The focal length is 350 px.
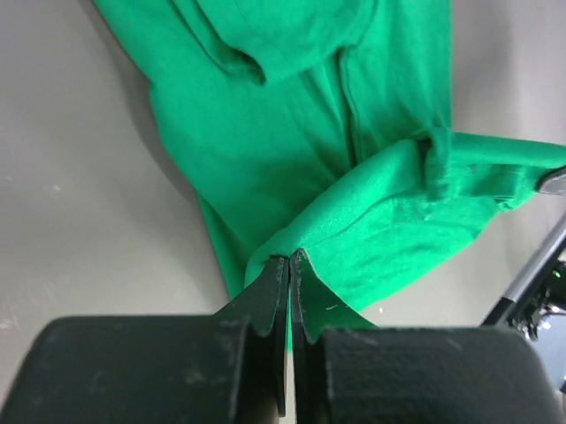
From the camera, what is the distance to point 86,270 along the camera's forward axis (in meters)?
0.15

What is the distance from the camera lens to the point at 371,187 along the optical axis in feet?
0.61

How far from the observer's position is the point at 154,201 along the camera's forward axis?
163mm

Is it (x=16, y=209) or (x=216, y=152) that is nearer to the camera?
(x=16, y=209)

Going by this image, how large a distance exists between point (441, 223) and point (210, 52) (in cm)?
19.1

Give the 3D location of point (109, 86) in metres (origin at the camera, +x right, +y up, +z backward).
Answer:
(-0.072, 0.051, -0.138)

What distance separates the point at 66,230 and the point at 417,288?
0.29 metres

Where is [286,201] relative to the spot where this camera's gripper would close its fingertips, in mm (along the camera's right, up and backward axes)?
(-1, 25, -47)

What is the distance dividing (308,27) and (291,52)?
17 millimetres

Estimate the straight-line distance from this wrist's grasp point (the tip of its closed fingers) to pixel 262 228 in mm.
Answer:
44

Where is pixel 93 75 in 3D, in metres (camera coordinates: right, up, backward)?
(-0.076, 0.054, -0.134)

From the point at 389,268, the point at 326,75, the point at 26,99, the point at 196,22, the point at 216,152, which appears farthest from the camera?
the point at 389,268

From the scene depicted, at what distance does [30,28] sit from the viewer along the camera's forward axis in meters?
0.12

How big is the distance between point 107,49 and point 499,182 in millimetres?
223

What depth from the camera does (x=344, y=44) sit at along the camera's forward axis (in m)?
0.18

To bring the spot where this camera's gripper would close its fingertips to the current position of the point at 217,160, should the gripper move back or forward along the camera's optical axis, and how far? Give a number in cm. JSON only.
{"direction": "forward", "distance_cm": 2.0}

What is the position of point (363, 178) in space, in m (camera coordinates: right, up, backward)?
(0.040, 0.018, -0.183)

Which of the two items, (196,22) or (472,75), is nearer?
(196,22)

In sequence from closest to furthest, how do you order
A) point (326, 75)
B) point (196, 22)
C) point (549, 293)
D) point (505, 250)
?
point (196, 22) < point (326, 75) < point (505, 250) < point (549, 293)

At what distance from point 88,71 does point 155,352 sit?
138mm

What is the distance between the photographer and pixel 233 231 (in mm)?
184

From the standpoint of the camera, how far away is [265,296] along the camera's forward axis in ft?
0.30

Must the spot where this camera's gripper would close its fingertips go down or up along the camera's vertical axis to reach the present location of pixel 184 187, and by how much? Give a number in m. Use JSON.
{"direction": "up", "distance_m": 0.031}

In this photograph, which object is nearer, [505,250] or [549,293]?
[505,250]

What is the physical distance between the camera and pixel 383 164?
0.621ft

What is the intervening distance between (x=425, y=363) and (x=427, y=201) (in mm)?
201

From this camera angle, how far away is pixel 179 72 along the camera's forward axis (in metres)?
0.15
